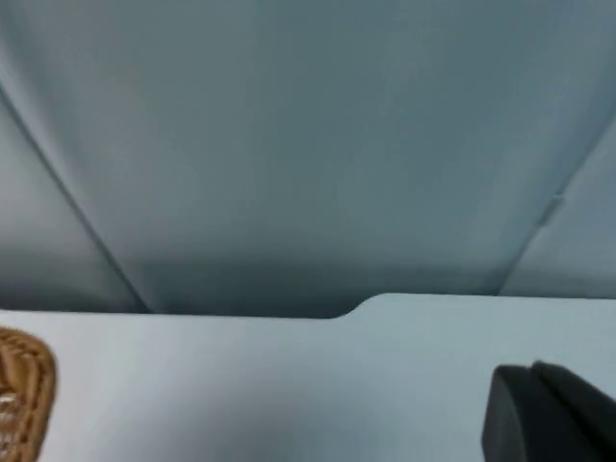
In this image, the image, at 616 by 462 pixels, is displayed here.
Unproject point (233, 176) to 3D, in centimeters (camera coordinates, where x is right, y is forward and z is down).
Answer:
(-5.9, 46.9, -5.7)

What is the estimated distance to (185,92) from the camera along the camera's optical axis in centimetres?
39.4

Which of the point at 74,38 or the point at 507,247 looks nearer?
the point at 74,38

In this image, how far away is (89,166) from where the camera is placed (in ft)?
1.55

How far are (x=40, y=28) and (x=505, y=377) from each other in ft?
1.16

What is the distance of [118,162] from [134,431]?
0.803 feet

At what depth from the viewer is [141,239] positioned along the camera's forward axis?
564 millimetres

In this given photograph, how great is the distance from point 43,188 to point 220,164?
0.536ft

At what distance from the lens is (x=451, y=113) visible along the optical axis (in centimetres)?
39.5

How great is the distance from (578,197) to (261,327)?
30.8 cm

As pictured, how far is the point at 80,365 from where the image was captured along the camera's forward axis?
0.57 m

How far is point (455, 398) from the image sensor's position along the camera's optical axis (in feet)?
1.77

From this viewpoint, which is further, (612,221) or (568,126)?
(612,221)

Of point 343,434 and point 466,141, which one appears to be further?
point 343,434

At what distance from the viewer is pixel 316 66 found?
369 millimetres

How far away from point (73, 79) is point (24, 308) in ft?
1.38

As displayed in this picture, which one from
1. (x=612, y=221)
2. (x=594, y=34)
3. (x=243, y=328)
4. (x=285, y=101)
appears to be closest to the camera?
(x=594, y=34)

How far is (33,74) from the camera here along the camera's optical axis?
39.1 cm

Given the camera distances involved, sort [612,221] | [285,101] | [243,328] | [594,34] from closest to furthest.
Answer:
[594,34]
[285,101]
[612,221]
[243,328]

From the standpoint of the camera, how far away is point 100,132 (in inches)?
17.10

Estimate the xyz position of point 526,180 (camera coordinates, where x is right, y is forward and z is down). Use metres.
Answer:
(0.168, 0.454, -0.052)

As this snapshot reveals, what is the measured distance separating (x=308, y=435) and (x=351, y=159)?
25.3cm

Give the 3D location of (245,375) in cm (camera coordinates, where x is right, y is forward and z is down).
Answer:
(-5.8, 55.7, 12.2)
